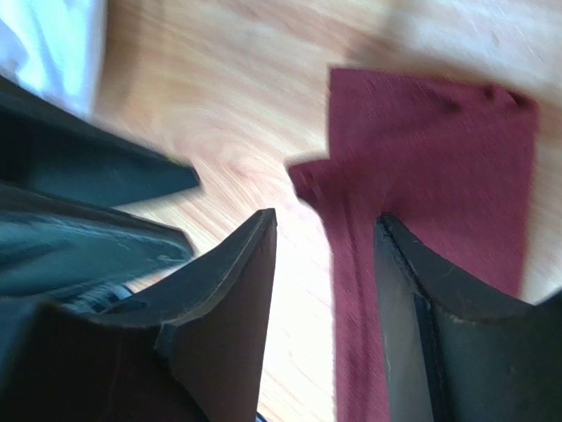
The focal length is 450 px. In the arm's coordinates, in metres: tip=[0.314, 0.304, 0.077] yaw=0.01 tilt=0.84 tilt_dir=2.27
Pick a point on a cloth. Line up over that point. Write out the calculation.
Cloth: pixel (429, 163)
Going straight down, the gripper lands at: (375, 192)
Offset right in the picture ≈ 0.020 m
Offset up in the picture ≈ 0.014 m
Picture right, in the arm's axes = (cos(yaw), sin(yaw)) = (cos(0.01), sin(0.01)) = (1.000, 0.010)
Picture up, in the arm's axes = (-sin(yaw), cos(yaw)) = (-0.010, 1.000)
Move = offset right * picture right + offset up * picture up = 0.020 * (1.000, 0.010) + 0.014 * (-0.010, 1.000) = (0.020, 0.014) m
Goal = tip + move = (0.314, 0.304) + (0.020, 0.014) = (0.334, 0.318) m
Length of the move = sqrt(0.020^2 + 0.014^2) = 0.024 m
Lined up before moving (within 0.02 m)? 0.024 >= 0.02, so no
